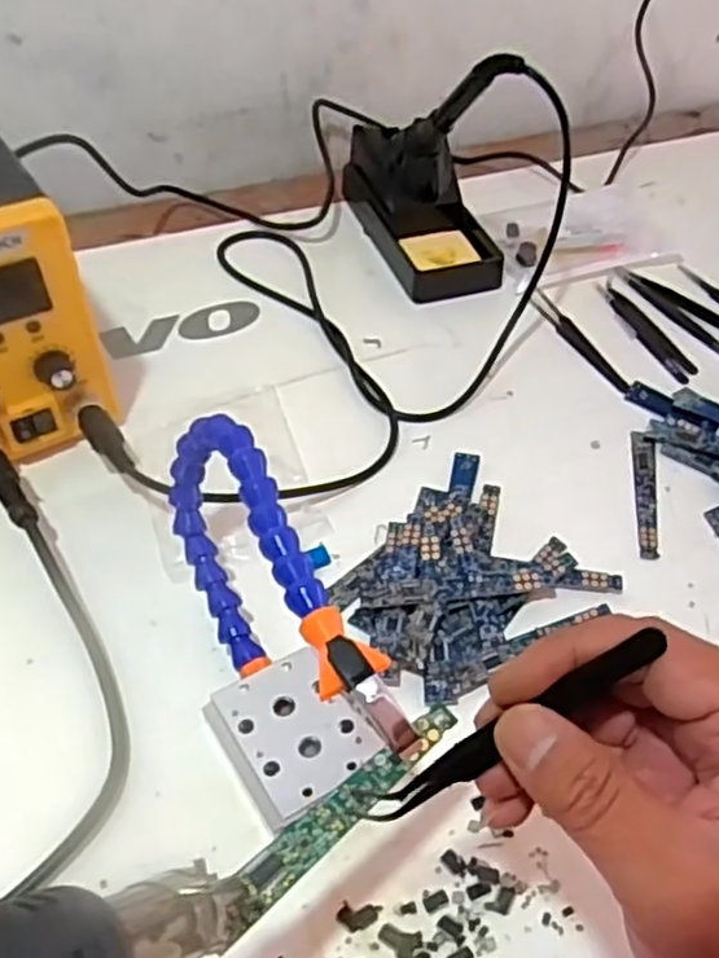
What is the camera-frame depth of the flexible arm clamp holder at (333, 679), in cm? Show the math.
Edges: (177, 441), (365, 764)
Actual span parallel to the image plane ~ 15.6 cm
Span in the image = sqrt((365 - 177)**2 + (764 - 441)**2) = 374 px
Focal length ~ 840 px
Depth = focal length * actual span / span in the image = 840 * 15.6 / 374 = 35.0 cm
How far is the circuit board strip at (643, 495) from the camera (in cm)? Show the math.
Edges: (642, 434), (646, 560)
Actual span parallel to the image plane ~ 7.5 cm
Span in the image = sqrt((646 - 642)**2 + (560 - 434)**2) = 126 px
Depth = focal length * actual span / span in the image = 840 * 7.5 / 126 = 50.0 cm
